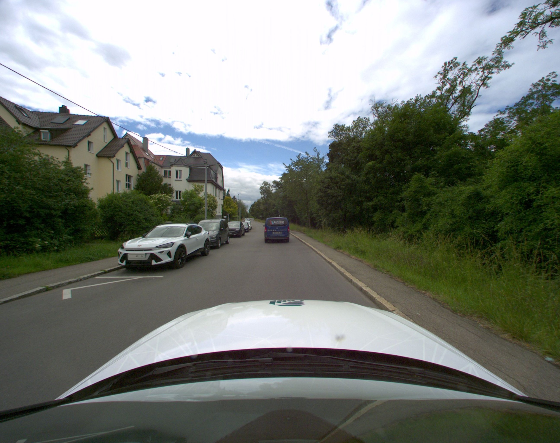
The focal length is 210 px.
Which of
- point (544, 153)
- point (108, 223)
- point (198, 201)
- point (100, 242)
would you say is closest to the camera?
point (544, 153)

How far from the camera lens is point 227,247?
10387mm

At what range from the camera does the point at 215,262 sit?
21.5 ft

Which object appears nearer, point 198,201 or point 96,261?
point 96,261

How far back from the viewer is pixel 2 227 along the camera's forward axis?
22.4 ft

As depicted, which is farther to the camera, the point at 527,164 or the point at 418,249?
the point at 418,249

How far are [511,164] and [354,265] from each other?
4808 mm

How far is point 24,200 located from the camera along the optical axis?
7283 mm

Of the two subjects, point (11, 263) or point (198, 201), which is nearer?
point (11, 263)

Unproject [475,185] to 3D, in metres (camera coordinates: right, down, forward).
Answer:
(7.17, -1.28, 7.85)

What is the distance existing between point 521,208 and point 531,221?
0.78 m

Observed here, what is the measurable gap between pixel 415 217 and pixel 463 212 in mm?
5186

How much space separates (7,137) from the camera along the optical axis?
7.62 meters

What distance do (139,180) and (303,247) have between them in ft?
101

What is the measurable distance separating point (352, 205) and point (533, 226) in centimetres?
1538

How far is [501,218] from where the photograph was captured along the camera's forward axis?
248 inches

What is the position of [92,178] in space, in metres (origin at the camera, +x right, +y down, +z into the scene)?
(-9.19, -1.98, 10.07)

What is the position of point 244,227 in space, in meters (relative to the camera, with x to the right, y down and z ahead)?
(-4.53, 0.84, 23.89)

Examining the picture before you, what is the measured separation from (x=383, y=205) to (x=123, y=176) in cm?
3320

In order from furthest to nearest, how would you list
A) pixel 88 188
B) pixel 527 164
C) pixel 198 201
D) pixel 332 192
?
pixel 198 201 > pixel 332 192 > pixel 88 188 > pixel 527 164

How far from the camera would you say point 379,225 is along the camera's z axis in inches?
676

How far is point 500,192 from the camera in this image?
555cm

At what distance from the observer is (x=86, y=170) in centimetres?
1007
